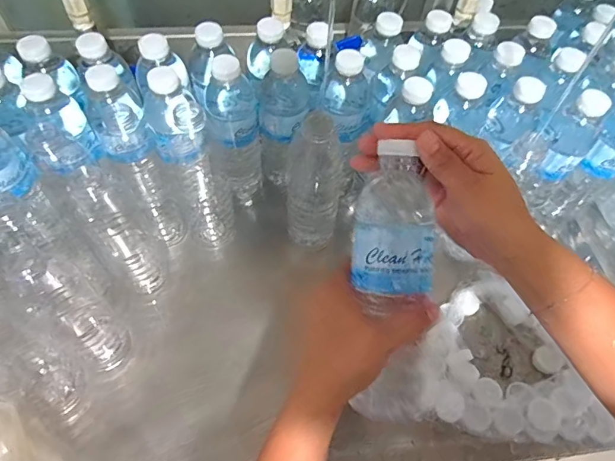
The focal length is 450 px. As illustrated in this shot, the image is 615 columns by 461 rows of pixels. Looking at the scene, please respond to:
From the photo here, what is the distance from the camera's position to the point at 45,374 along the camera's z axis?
1.553 feet

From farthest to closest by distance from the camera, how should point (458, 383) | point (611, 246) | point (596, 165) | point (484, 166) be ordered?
point (611, 246)
point (596, 165)
point (458, 383)
point (484, 166)

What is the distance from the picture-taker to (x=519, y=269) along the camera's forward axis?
32.8cm

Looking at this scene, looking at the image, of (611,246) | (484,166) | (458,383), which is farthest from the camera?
(611,246)

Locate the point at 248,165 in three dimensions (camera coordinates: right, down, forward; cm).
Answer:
(-8.6, -9.5, 65.2)

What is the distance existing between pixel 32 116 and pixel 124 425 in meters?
0.355

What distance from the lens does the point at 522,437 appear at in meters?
0.472

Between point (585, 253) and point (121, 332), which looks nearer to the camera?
point (121, 332)

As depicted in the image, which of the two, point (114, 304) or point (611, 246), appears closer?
point (114, 304)

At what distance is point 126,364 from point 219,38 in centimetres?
39.1

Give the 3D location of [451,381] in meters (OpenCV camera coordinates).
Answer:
(0.157, 0.165, 0.487)

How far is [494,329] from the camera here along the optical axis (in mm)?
546

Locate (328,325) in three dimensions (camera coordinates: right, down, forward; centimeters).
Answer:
(1.6, 7.2, 33.9)

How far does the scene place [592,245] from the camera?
627 millimetres

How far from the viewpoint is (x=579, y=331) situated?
32.4 cm

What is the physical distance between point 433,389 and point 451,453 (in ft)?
0.214

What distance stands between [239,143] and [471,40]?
1.050ft

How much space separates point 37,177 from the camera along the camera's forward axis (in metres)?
0.499

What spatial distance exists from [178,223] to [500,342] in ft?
1.432

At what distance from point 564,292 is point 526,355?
0.800ft

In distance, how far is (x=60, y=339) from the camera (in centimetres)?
49.1

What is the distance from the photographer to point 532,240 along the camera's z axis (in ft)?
1.050
